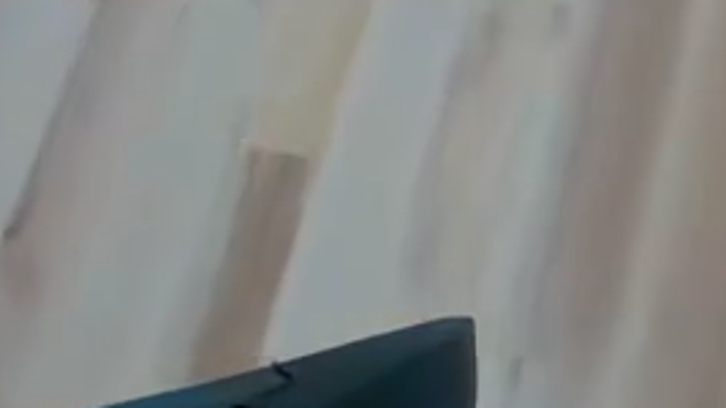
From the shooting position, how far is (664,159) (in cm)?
29.8

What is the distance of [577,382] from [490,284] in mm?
47

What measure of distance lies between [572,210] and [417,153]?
0.065m

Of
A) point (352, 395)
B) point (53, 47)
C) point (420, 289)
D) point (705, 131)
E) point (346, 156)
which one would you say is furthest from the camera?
point (53, 47)

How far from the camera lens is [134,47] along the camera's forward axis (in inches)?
16.18

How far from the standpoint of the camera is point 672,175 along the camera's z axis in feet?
0.968

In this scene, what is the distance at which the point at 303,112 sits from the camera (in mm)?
366

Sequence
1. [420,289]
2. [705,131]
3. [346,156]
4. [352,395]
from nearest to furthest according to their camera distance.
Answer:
[352,395] < [705,131] < [420,289] < [346,156]

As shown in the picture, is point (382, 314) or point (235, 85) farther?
point (235, 85)

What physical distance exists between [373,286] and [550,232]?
0.225ft

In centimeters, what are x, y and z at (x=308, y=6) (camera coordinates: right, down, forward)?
(-2.1, -8.2, 38.1)

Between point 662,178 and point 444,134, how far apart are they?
85mm

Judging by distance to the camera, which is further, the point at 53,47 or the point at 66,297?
the point at 53,47

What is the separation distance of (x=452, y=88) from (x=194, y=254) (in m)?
0.120

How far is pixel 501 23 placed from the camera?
1.119 feet

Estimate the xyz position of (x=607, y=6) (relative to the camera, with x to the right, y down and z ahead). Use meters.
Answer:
(0.092, -0.075, 0.324)

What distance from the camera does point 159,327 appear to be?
364mm

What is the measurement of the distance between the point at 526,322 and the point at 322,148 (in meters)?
0.109

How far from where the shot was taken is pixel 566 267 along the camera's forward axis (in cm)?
30.2

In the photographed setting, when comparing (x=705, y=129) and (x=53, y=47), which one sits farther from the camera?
(x=53, y=47)

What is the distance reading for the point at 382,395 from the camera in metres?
0.084

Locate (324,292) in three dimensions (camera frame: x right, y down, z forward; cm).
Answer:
(-1.2, 3.3, 33.9)

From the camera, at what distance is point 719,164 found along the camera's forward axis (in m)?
0.289
